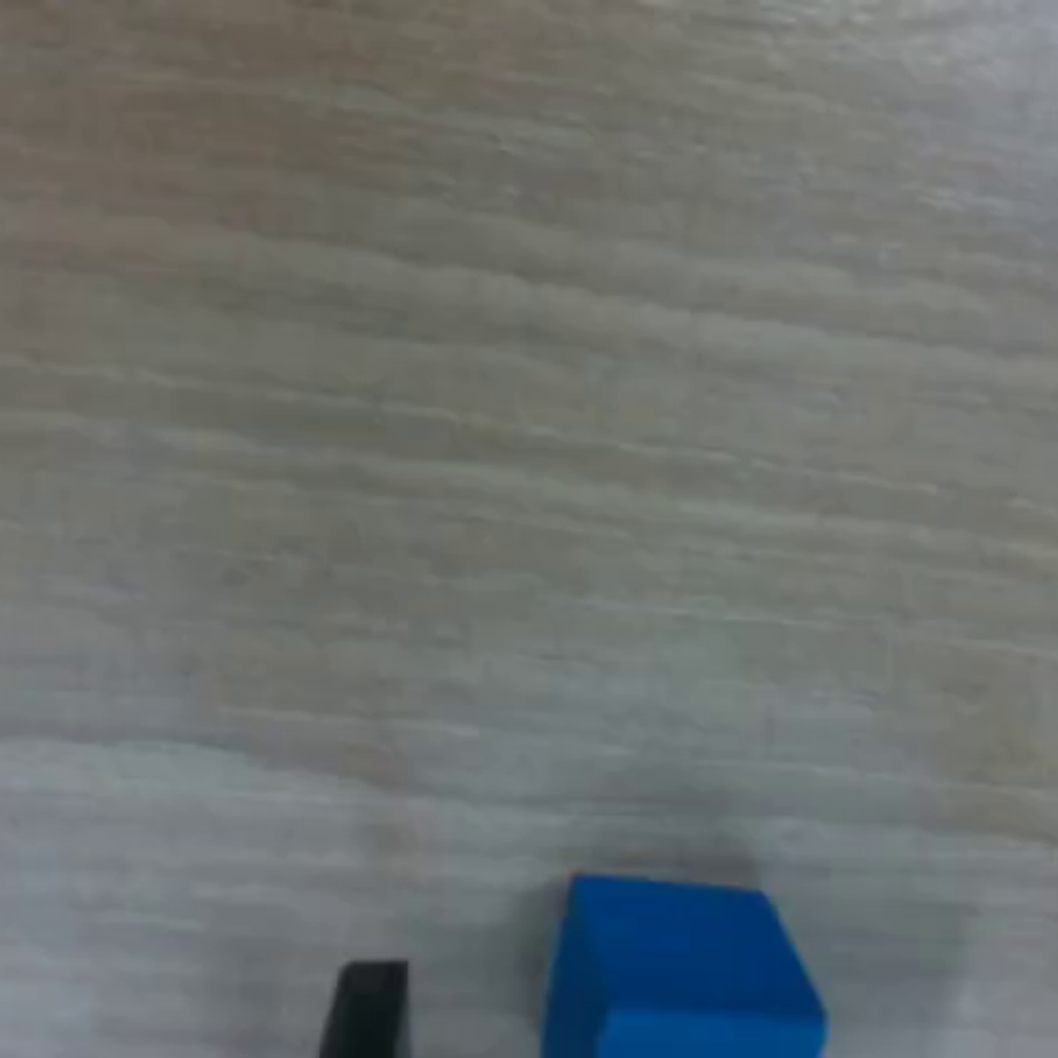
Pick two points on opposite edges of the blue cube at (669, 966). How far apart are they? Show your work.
Real size ≈ 3.0 cm
Edge pixels: (554, 966), (801, 966)
Apparent size = 801 - 554 = 247 px
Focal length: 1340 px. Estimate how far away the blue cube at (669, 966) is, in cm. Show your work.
Depth = focal length * real size / apparent size = 1340 * 3.0 / 247 = 16.3 cm
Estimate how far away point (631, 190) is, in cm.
14.0
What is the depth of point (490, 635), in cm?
15.5
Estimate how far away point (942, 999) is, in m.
0.177
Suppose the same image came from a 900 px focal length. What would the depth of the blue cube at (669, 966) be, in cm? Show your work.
Depth = focal length * real size / apparent size = 900 * 3.0 / 247 = 10.9 cm
